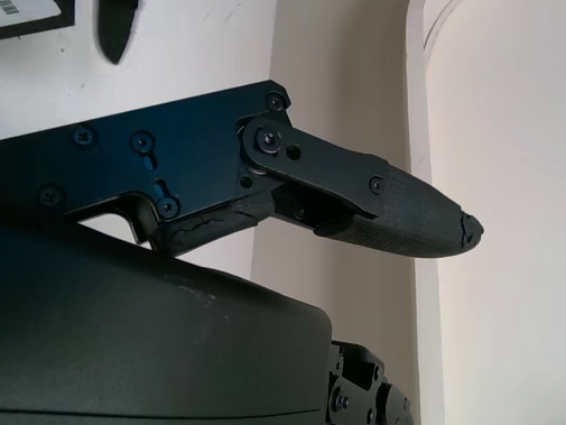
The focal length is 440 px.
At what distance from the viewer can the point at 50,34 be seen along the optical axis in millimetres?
293

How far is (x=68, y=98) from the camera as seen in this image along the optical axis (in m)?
0.315

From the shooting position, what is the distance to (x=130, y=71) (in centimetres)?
39.5

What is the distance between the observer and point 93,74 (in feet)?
1.123

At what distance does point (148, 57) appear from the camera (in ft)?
1.400

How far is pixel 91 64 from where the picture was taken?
338 millimetres
